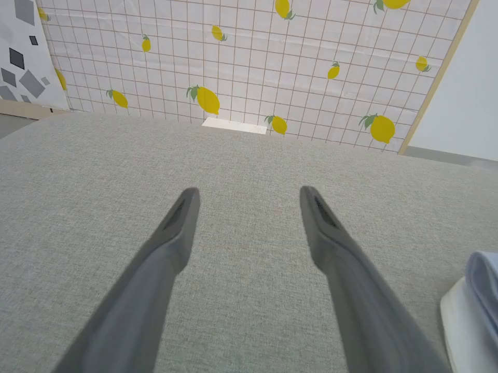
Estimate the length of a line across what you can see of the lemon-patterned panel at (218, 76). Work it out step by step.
Real size ≈ 119.2 cm
Edges: (63, 76), (438, 76)
Apparent size = 438 - 63 = 375 px
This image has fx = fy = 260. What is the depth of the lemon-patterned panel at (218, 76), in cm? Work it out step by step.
Distance = focal length * real size / apparent size = 260 * 119.2 / 375 = 82.6 cm
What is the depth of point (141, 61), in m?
0.82
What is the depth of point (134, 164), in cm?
30.3
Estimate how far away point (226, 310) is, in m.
0.17
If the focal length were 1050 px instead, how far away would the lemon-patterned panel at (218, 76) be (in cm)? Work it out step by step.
Distance = focal length * real size / apparent size = 1050 * 119.2 / 375 = 333.8 cm
